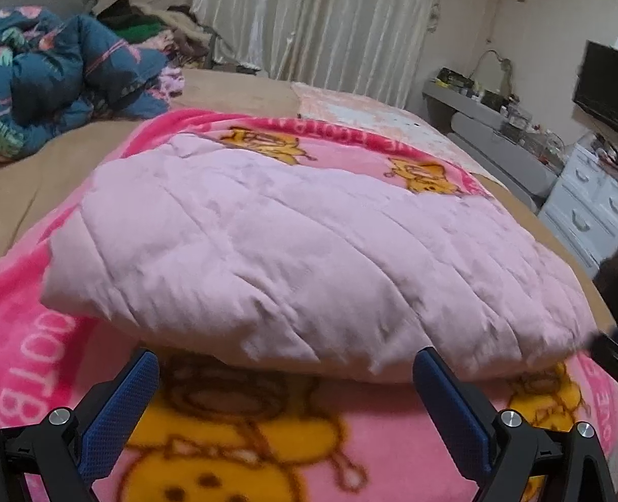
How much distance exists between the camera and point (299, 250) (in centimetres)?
20.9

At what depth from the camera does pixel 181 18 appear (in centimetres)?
179.7

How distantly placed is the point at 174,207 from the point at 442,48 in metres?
3.262

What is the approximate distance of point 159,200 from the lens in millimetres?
201

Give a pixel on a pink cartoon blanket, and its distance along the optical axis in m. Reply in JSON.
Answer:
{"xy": [244, 466], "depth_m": 0.178}

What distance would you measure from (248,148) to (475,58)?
303.3 centimetres

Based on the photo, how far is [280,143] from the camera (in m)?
0.687

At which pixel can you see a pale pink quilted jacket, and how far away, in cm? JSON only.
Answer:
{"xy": [299, 263], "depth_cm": 20.1}

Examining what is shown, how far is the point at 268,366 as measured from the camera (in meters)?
0.192

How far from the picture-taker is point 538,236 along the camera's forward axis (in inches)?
27.16

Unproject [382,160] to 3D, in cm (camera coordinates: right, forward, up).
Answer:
(18.4, 74.4, 22.5)

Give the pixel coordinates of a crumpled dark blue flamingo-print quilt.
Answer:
(25, 80)

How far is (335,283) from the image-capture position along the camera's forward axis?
19.9cm

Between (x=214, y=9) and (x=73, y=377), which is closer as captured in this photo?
(x=73, y=377)

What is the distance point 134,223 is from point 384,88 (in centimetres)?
301.6

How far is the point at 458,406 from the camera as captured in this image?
0.258 ft

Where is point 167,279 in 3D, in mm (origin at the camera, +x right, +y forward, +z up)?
(-81, 166, -16)

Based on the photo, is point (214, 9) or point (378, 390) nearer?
point (378, 390)

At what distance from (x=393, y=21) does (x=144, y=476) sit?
3174mm

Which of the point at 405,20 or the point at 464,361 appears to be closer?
the point at 464,361
